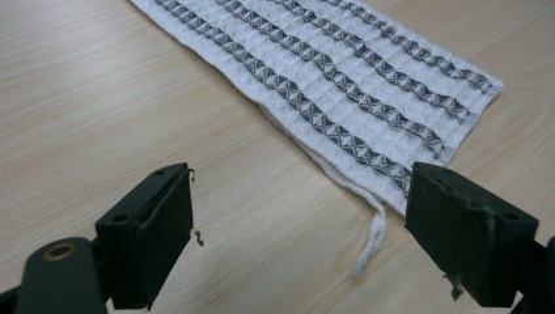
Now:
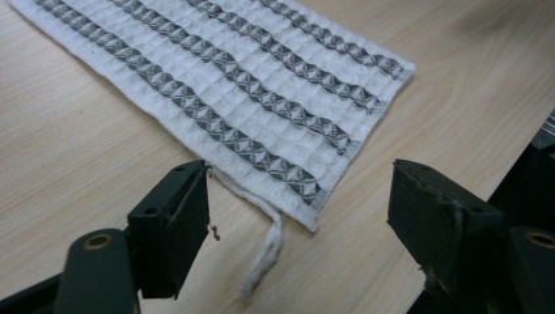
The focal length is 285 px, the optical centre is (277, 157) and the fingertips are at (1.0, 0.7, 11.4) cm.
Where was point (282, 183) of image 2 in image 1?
[386, 178]
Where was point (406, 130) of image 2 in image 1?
[496, 142]
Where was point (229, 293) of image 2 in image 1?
[337, 273]
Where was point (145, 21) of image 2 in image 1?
[246, 20]
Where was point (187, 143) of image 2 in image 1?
[294, 132]
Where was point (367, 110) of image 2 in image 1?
[458, 120]
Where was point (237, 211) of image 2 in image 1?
[339, 199]
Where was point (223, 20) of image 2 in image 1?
[317, 25]
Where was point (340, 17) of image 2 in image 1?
[424, 32]
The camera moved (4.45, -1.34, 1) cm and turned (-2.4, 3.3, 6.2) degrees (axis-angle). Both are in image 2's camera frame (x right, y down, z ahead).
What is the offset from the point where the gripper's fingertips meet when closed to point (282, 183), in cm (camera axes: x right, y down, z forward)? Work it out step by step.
Match in image 1: (386, 178)
Lens distortion: small
Without the rotation = (386, 178) rotated by (2.4, -3.3, -6.2) degrees = (368, 155)
Disparity in x = 368 - 282 = 86 px
Pixels from centre = 368 - 277 = 91 px
Depth = (focal length · move right - pixels from centre · move ahead) / disparity = (285 · 4.45 - 91 · 1) / 86 = (1268.25 - 91) / 86 = 1177.25 / 86 = 13.7 cm
Right of the camera = (x - centre x) · depth / focal length = (282 - 277) · 13.7 / 285 = 0.2 cm
Down from the camera = (y - centre y) · depth / focal length = (183 - 157) · 13.7 / 285 = 1.2 cm
Offset = (right, down, depth) - fingertips = (0.2, 1.2, 13.7) - (1.0, 0.7, 11.4) = (-0.8, 0.5, 2.3) cm
Would the fingertips close on that exact spot? no
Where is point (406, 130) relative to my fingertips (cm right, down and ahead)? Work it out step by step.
Match in image 1: (496, 142)
Lens distortion: small
Without the rotation = (496, 142) rotated by (2.4, -3.3, -6.2) degrees = (469, 109)
Disparity in x = 469 - 406 = 63 px
Pixels from centre = 469 - 277 = 192 px
Depth = (focal length · move right - pixels from centre · move ahead) / disparity = (285 · 4.45 - 192 · 1) / 63 = (1268.25 - 192) / 63 = 1076.25 / 63 = 17.1 cm
Right of the camera = (x - centre x) · depth / focal length = (406 - 277) · 17.1 / 285 = 7.7 cm
Down from the camera = (y - centre y) · depth / focal length = (130 - 157) · 17.1 / 285 = -1.6 cm
Offset = (right, down, depth) - fingertips = (7.7, -1.6, 17.1) - (1.0, 0.7, 11.4) = (6.7, -2.3, 5.7) cm
Would the fingertips close on that exact spot? no
